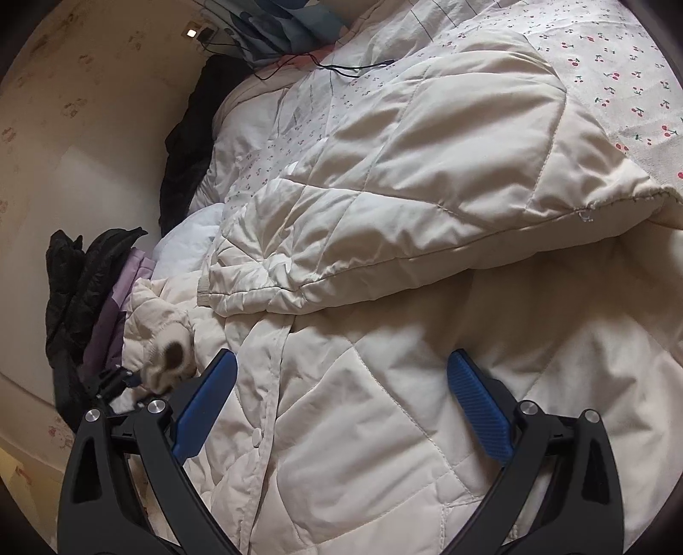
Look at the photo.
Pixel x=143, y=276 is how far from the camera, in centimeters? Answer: 44.9 cm
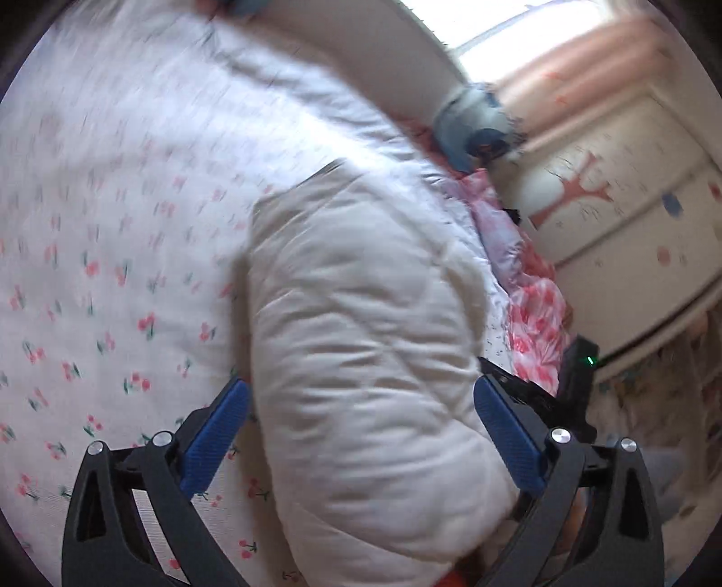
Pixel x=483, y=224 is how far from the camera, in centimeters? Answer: 86.4 cm
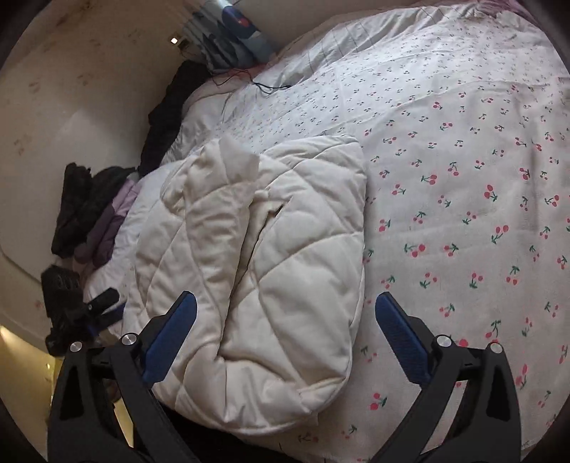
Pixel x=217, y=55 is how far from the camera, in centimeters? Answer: 73.7 cm
